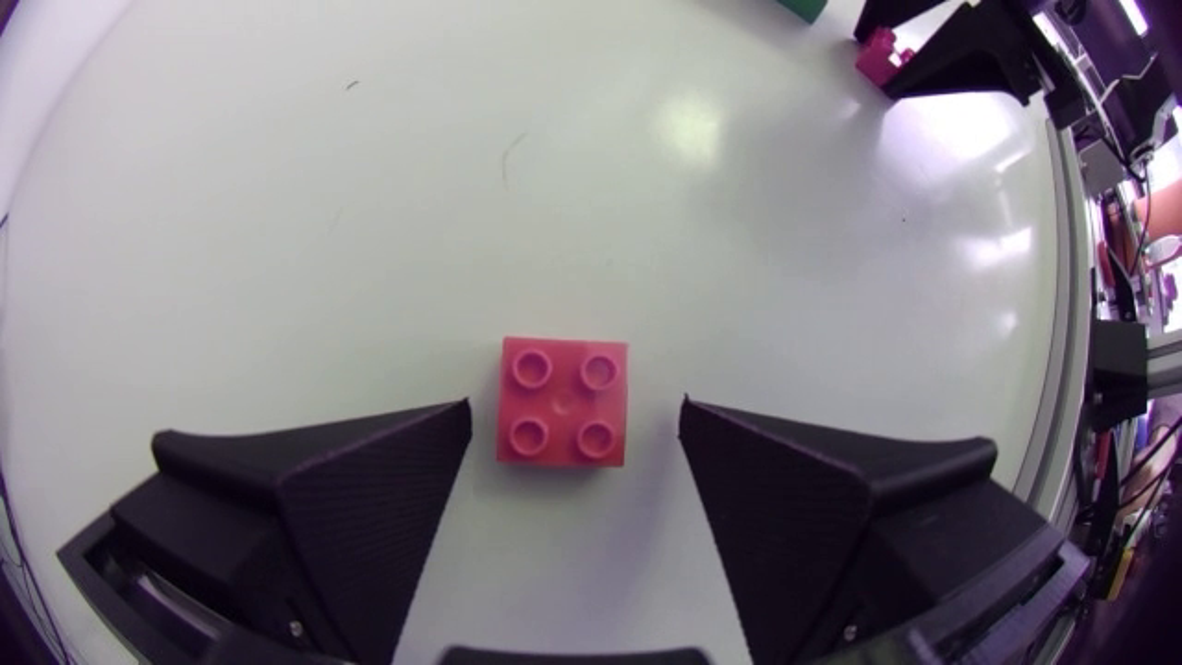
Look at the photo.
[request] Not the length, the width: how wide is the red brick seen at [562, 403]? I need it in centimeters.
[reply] 3.0 centimeters
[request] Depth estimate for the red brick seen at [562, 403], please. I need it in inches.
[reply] 3.8 inches
